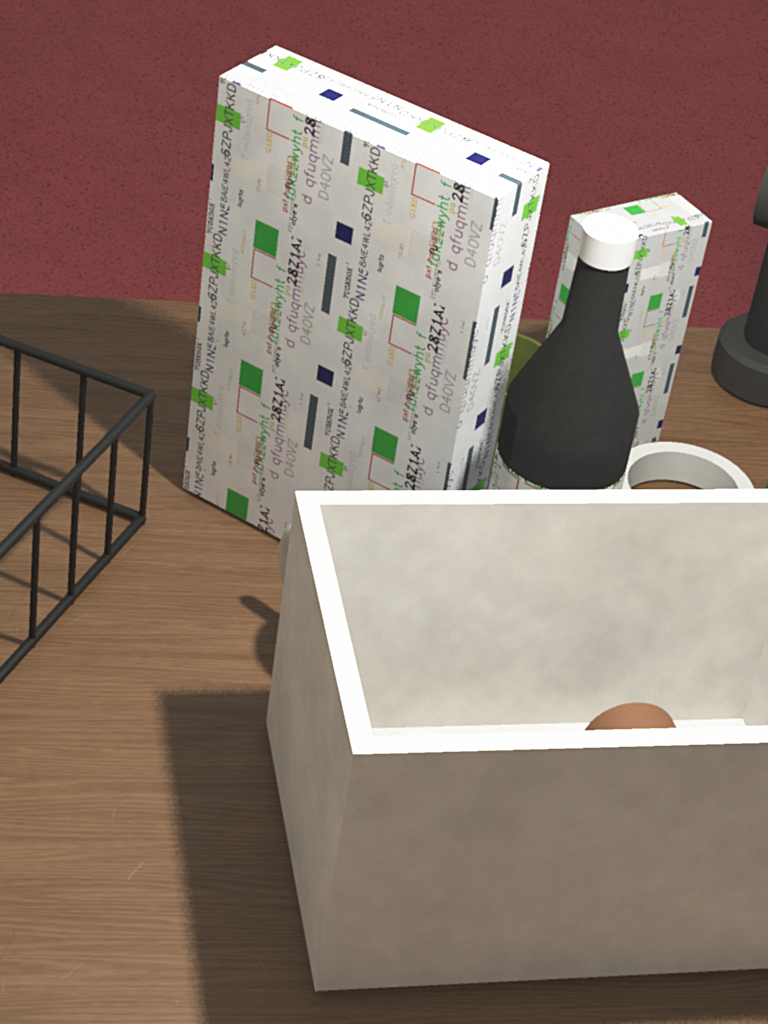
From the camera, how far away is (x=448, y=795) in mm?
1101

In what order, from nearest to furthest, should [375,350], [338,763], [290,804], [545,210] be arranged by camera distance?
1. [338,763]
2. [290,804]
3. [375,350]
4. [545,210]

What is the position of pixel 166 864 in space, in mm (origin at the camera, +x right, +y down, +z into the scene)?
(-118, 191, 1236)

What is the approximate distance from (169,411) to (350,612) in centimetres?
34.2

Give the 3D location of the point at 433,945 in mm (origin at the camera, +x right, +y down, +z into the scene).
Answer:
(25, 222, 1169)

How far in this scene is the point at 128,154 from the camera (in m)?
3.30

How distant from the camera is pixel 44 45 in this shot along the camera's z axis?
353.3cm

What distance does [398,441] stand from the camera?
136.4cm

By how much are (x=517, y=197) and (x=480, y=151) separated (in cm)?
3.8

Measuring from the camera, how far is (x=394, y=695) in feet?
4.32

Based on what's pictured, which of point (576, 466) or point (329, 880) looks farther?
point (576, 466)

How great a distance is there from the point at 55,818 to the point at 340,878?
0.20 meters

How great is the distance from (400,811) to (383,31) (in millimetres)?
2774

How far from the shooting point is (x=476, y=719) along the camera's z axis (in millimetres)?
1341

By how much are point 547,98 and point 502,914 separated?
2594 mm

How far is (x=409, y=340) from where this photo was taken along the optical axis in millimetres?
1322

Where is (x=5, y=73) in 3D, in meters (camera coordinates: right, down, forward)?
(-0.571, -0.662, 3.447)

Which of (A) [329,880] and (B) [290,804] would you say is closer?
(A) [329,880]

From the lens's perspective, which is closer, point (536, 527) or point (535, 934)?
point (535, 934)

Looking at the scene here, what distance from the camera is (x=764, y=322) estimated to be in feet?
5.37

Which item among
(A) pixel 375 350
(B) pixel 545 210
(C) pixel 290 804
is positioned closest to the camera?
(C) pixel 290 804

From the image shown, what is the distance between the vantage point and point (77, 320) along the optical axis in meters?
1.64

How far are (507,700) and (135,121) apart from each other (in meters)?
2.20
